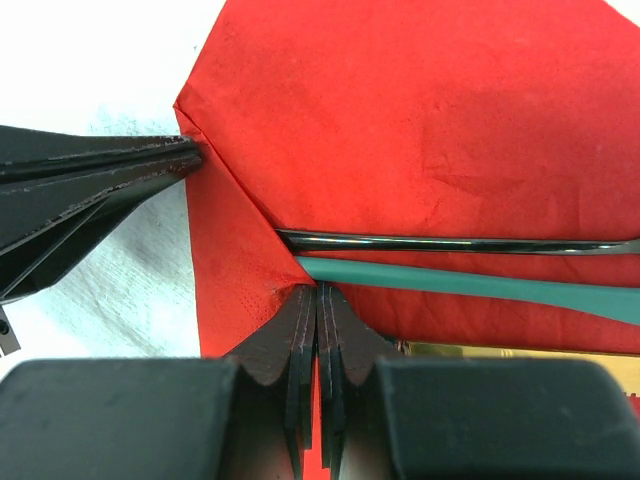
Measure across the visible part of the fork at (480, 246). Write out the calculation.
True span ≈ 10.7 cm
Opposite edges: (283, 240), (630, 252)
Apparent span = sqrt((630 - 283)^2 + (252 - 240)^2) = 347 px
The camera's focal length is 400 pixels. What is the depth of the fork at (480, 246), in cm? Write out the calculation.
Depth = focal length * true span / apparent span = 400 * 10.7 / 347 = 12.3 cm
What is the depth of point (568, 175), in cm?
11.0
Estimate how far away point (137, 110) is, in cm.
16.0
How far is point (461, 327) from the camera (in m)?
0.133
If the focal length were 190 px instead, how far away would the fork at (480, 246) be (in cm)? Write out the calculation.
Depth = focal length * true span / apparent span = 190 * 10.7 / 347 = 5.9 cm
